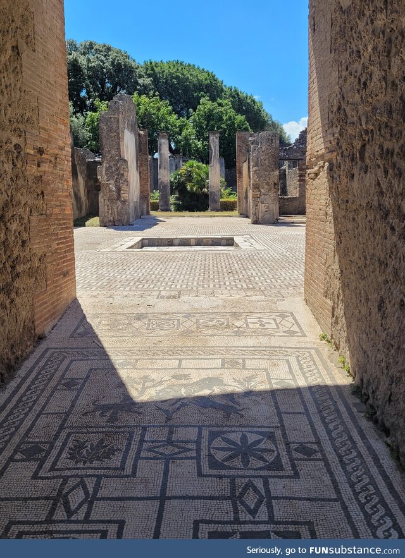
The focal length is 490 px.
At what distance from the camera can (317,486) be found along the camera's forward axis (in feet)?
6.87

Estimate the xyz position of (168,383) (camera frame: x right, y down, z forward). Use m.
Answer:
(-0.22, 0.68, 3.19)

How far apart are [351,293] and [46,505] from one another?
2179 mm

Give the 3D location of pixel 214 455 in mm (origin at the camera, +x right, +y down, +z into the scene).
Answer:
(59, 842, 2330)

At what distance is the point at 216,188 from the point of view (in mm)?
23562

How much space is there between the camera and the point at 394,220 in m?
2.37

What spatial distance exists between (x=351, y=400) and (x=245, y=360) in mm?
882

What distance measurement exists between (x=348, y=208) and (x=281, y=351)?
118 centimetres

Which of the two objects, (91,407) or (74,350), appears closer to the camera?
(91,407)

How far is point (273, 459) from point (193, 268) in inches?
207

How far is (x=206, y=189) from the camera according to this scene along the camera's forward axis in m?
24.5

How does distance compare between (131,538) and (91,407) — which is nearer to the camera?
(131,538)

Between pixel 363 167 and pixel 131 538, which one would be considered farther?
pixel 363 167

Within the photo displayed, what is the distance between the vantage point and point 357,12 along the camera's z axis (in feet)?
9.30

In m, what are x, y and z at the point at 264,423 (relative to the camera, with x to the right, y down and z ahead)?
(0.33, 0.78, 2.65)

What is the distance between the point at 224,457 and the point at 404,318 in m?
1.06

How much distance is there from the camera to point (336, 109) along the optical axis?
3451 millimetres

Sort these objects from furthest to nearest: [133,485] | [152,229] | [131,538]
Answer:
[152,229]
[133,485]
[131,538]

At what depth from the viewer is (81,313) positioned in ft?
15.5

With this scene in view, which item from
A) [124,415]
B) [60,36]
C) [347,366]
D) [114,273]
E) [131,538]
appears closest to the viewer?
[131,538]

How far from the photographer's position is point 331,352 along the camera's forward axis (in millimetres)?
3668

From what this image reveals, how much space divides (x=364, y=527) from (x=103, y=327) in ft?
9.68

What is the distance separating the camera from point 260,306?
4969 mm
